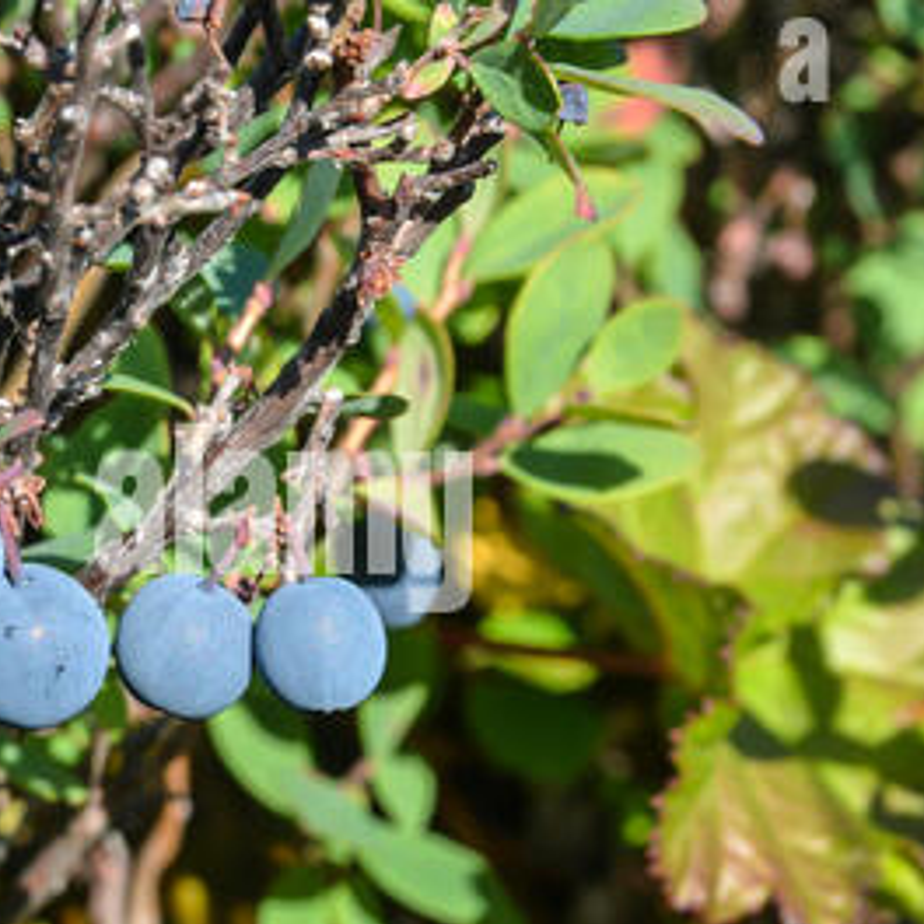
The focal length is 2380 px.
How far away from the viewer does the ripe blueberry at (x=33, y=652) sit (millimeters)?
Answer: 131 millimeters.
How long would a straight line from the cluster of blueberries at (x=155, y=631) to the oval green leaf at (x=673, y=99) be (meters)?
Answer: 0.042 meters.
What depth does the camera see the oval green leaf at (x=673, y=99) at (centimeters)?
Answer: 13.3 centimeters.
